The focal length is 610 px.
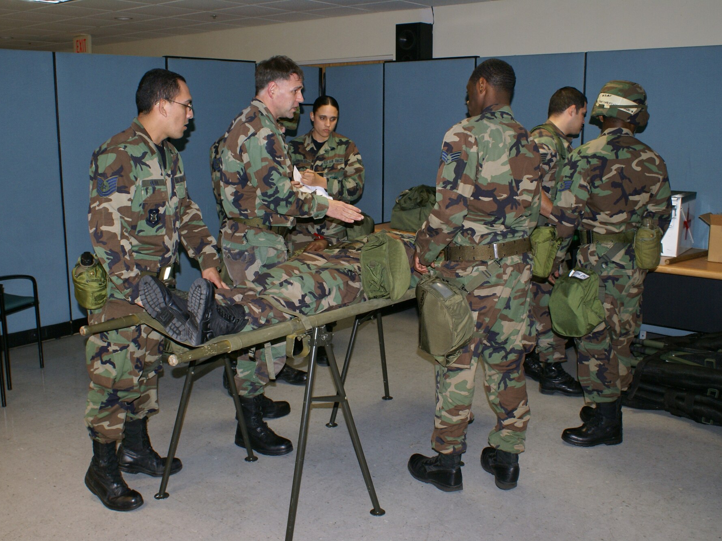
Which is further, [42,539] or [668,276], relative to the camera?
[668,276]

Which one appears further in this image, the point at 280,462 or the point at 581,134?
the point at 581,134

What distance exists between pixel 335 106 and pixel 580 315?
2.46 metres

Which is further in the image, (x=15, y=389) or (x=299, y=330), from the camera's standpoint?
(x=15, y=389)

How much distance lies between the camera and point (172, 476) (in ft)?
9.15

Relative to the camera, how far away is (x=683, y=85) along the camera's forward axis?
4.23 m

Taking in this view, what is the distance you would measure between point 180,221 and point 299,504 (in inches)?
52.7

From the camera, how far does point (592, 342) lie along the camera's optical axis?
3062mm

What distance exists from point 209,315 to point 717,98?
3.79m

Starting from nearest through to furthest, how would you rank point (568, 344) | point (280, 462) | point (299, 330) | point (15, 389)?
point (299, 330), point (280, 462), point (15, 389), point (568, 344)

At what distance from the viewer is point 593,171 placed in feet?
9.89

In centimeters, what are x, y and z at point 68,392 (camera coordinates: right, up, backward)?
(-176, -73, -369)

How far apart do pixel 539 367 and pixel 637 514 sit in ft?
4.90

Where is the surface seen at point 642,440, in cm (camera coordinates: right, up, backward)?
(144, -87, -314)

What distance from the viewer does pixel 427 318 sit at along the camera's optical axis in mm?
2327

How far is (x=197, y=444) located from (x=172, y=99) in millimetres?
1683

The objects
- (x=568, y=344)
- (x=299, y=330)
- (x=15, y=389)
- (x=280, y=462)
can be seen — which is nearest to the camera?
(x=299, y=330)

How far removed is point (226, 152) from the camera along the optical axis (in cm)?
274

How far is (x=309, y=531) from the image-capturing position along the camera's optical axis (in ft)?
7.83

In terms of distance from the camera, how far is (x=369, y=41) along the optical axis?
8.32 meters

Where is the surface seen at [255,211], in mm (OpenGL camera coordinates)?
(-473, 265, -2753)

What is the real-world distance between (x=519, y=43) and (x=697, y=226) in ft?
11.7

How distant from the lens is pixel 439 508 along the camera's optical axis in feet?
8.33
